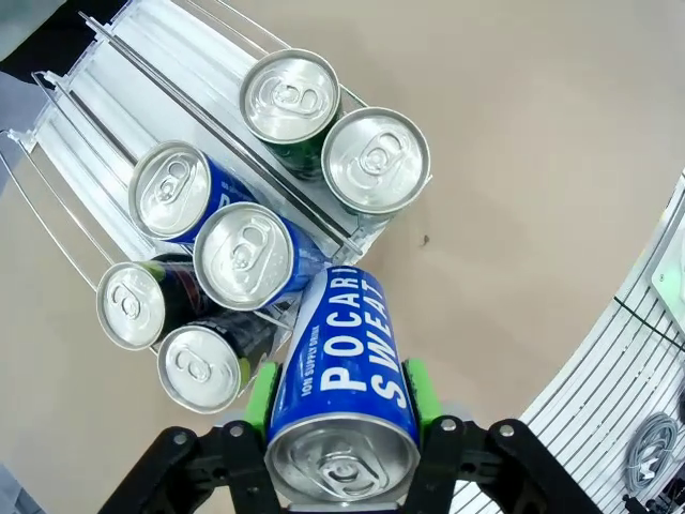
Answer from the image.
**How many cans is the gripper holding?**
Just one.

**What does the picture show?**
A black gripper with green fingertips holds a blue Pocari Sweat can, with more drink cans on a sloped rack with metal rails behind it.

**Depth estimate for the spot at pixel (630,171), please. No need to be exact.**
The z-distance from the camera to the spot at pixel (630,171) is 32 centimetres.

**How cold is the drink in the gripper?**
Can't tell from the photo.

